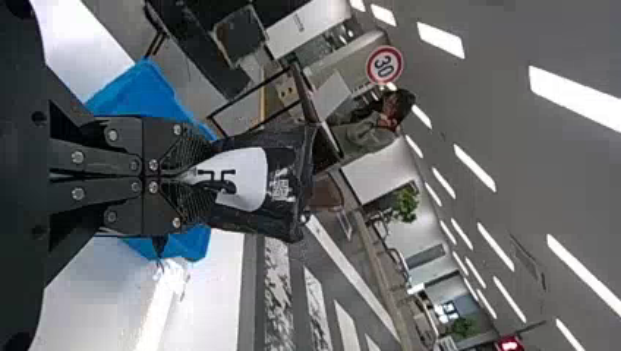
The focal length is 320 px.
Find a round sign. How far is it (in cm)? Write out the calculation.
Location: (384, 65)
Edges: (366, 65), (402, 65)
Size in the image = 402 − 366 = 36 px
Real size ≈ 39.4 cm
Depth = focal length × real size ÷ size in the image = 320 × 39.4 ÷ 36 = 350.2 cm
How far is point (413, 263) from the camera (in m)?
7.967
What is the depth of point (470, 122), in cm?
434.4
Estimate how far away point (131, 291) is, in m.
0.400
